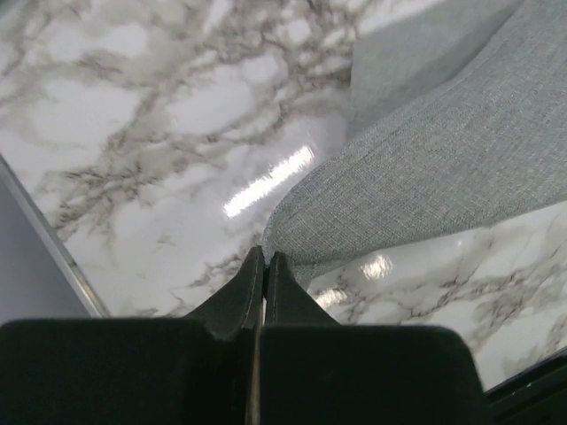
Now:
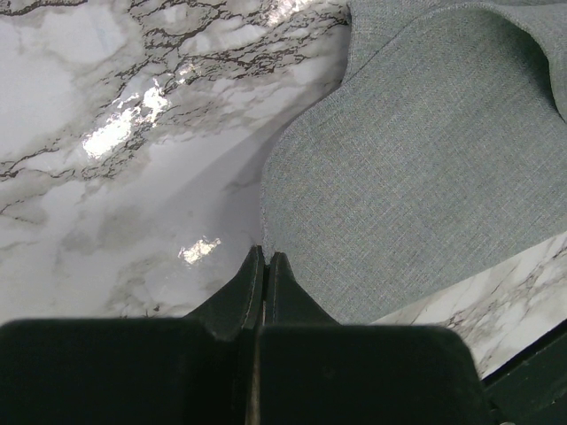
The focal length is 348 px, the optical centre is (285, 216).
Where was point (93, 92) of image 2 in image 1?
[260, 97]
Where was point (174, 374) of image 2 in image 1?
on the gripper
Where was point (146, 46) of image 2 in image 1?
[289, 72]
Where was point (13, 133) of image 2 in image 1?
[219, 118]
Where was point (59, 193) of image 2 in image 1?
[235, 151]
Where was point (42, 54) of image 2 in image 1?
[239, 79]
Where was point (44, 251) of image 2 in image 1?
[222, 185]
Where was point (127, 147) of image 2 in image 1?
[273, 126]
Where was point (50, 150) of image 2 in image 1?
[234, 127]
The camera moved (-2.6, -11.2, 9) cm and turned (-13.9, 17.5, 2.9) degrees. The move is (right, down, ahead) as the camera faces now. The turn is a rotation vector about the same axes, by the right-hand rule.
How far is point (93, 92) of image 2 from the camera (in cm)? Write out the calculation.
Match in image 1: (260, 97)
Lens distortion: small
Corrected for the turn = (260, 97) rotated by (13.9, -17.5, -2.9) degrees = (125, -19)
Parallax in y = -19 - 92 = -111 px
Pixels from centre = -19 - 216 = -235 px
Depth = (focal length · move down - pixels from centre · move ahead) / parallax = (348 · (-11.2) - (-235) · 9) / (-111) = (-3897.6 - (-2115)) / (-111) = -1782.6 / (-111) = 16.1 cm
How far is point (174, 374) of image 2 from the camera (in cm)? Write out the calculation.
Match in image 1: it moves with the camera, so can't triangulate
Depth by eye ≈ 3.5 cm
